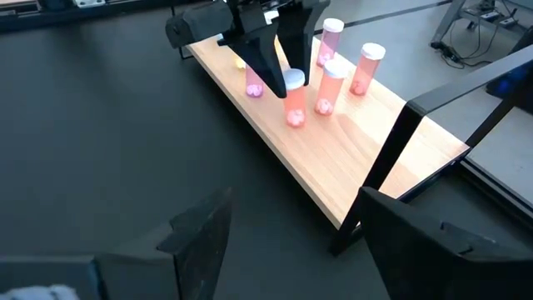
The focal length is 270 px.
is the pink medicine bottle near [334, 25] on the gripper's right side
yep
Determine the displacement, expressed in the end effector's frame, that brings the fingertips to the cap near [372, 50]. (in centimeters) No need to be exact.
11 cm right, 6 cm up and 24 cm forward
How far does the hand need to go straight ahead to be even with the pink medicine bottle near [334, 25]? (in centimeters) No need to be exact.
about 29 cm
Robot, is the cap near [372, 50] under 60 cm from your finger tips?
yep
